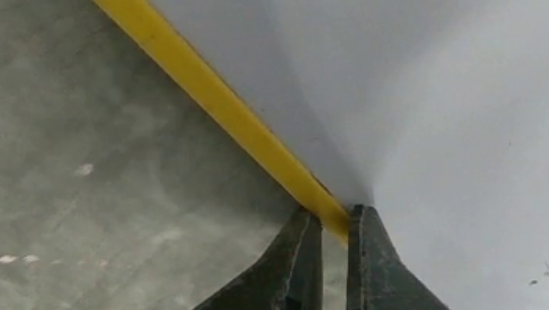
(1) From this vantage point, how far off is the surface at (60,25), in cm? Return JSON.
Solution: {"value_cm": 11.1}
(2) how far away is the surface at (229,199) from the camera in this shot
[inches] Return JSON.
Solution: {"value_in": 5.6}
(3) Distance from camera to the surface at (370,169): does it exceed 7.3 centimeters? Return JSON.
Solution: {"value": true}
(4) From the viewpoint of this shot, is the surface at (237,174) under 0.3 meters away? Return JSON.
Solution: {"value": true}
